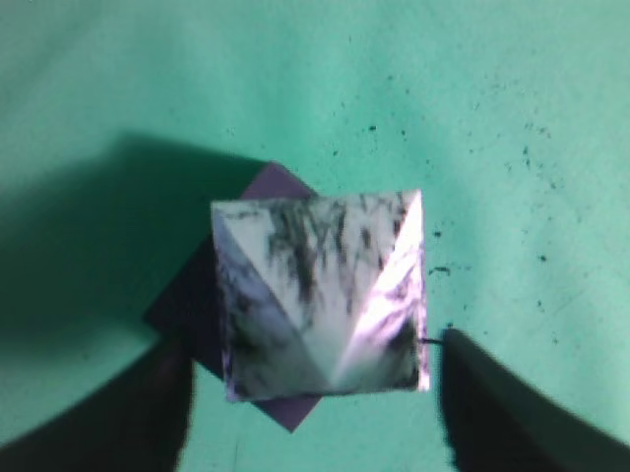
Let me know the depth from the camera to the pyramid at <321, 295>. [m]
0.121 m

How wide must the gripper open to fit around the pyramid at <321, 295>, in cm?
5.3 cm

